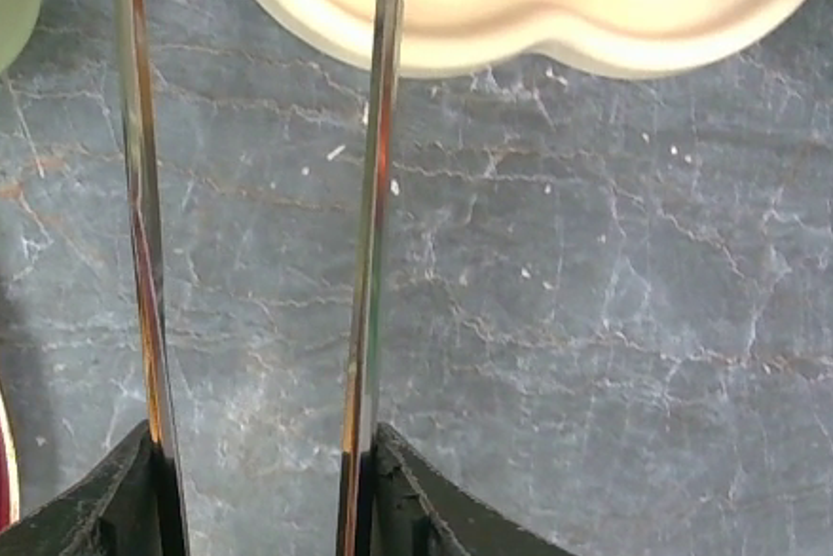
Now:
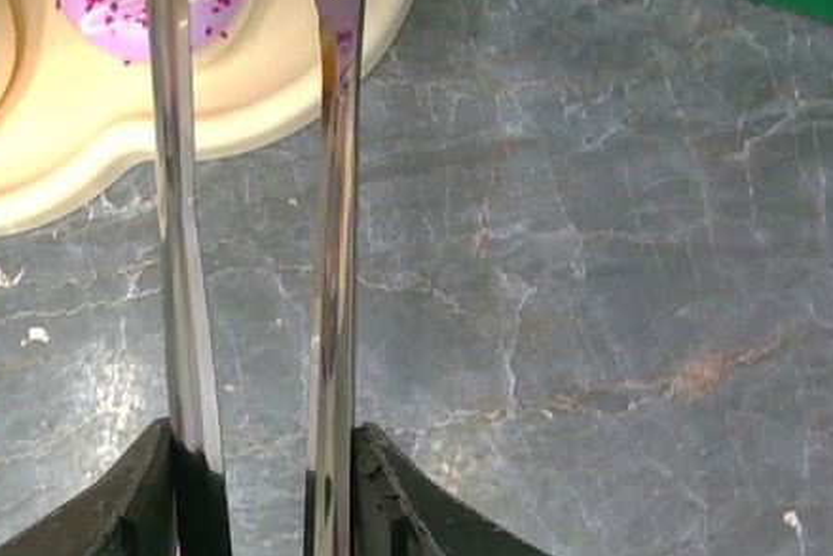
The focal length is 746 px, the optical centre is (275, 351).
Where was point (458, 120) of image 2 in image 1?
[784, 113]
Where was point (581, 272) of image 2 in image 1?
[823, 265]
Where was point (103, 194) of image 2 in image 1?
[491, 69]
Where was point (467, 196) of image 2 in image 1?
[770, 178]
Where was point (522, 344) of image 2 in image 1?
[768, 310]
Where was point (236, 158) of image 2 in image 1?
[613, 81]
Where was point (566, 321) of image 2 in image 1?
[801, 300]
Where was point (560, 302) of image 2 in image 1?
[803, 284]
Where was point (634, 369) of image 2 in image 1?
[831, 349]
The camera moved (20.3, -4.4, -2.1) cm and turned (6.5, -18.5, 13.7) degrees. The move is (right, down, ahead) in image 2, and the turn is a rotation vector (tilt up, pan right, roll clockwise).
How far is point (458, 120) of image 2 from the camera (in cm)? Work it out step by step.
In image 1: (784, 113)
Lens distortion: small
Without the rotation = (784, 113) rotated by (-6.5, 18.5, -13.7) degrees = (1118, -36)
Shift in x = 1118 - 458 = 660 px
Pixels from centre = 1118 - 275 = 843 px
Depth = (focal length * move right - pixels from centre * move ahead) / shift = (746 * 20.3 - 843 * (-2.1)) / 660 = (15143.8 - (-1770.3)) / 660 = 16914.1 / 660 = 25.6 cm
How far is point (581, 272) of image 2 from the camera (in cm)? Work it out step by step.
In image 1: (823, 265)
Lens distortion: small
Without the rotation = (823, 265) rotated by (-6.5, 18.5, -13.7) degrees = (1263, 126)
Shift in x = 1263 - 581 = 682 px
Pixels from centre = 1263 - 275 = 988 px
Depth = (focal length * move right - pixels from centre * move ahead) / shift = (746 * 20.3 - 988 * (-2.1)) / 682 = (15143.8 - (-2074.8)) / 682 = 17218.6 / 682 = 25.2 cm
